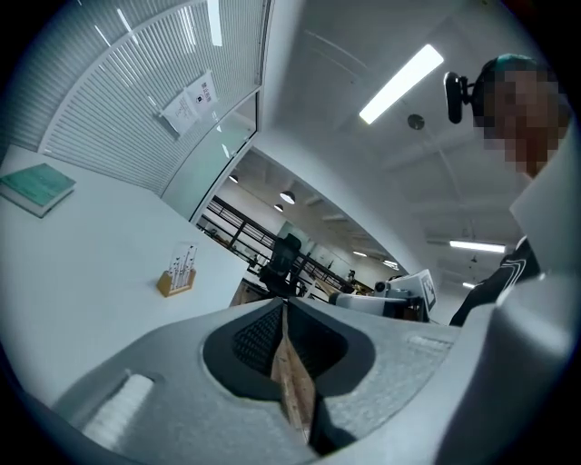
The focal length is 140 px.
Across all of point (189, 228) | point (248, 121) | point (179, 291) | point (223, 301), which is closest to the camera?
point (179, 291)

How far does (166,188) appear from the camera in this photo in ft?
3.464

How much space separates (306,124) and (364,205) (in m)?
2.159

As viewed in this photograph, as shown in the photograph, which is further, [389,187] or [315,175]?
[389,187]

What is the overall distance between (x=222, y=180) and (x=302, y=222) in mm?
3120

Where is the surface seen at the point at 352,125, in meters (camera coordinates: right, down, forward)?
(1.287, -2.061, 2.178)

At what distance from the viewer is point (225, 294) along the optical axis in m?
0.438

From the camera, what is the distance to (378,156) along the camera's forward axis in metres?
2.481

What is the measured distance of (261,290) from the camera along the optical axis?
6.863 ft

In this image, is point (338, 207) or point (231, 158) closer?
point (231, 158)

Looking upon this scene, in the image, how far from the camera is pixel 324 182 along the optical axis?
2571 mm

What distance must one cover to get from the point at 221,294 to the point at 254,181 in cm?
479.3

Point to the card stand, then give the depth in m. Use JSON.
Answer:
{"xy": [178, 272], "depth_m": 0.300}

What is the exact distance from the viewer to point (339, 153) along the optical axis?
2.641m

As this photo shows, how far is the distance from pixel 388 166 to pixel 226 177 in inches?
133.40

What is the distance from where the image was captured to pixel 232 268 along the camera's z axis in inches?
27.16

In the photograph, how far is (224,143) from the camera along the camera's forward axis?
5.196 feet

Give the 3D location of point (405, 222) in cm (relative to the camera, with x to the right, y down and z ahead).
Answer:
(322.4, -18.2, 307.6)
